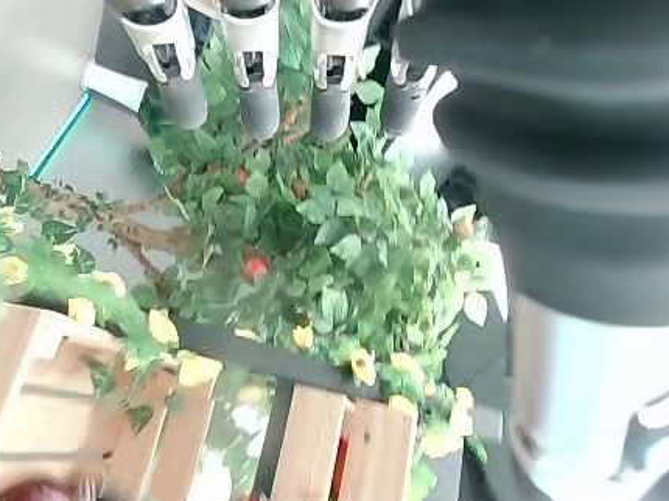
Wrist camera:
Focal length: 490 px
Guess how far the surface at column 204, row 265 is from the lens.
about 98.8 centimeters

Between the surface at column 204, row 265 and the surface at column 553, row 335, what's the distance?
about 95.3 centimeters

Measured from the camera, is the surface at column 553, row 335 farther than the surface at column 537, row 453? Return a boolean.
false

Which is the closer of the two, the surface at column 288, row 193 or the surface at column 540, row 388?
the surface at column 540, row 388

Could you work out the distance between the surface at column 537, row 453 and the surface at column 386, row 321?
about 78.3 centimeters

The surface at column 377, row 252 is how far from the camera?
about 87.2 centimeters

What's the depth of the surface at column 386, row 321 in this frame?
about 88.6 centimeters

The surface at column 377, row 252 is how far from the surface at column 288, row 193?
about 20.9 centimeters

